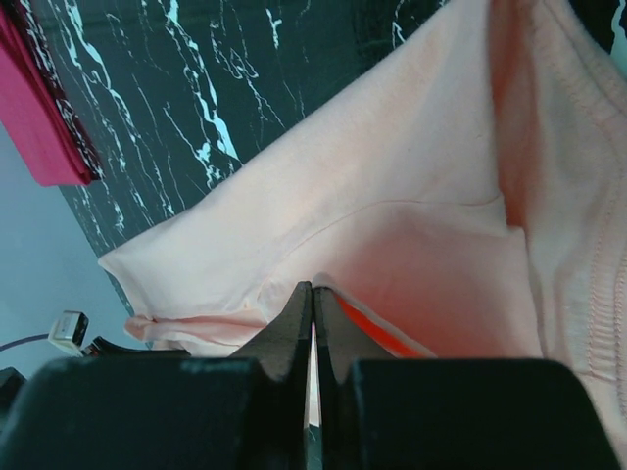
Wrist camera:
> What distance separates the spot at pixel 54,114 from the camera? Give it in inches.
About 17.1in
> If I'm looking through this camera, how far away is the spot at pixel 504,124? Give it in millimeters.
About 124mm
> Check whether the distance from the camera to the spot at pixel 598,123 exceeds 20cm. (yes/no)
No
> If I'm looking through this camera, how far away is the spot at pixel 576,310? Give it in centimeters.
About 13.7cm
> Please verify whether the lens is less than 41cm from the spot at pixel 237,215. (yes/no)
Yes
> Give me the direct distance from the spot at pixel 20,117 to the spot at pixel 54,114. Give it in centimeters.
About 10.8cm
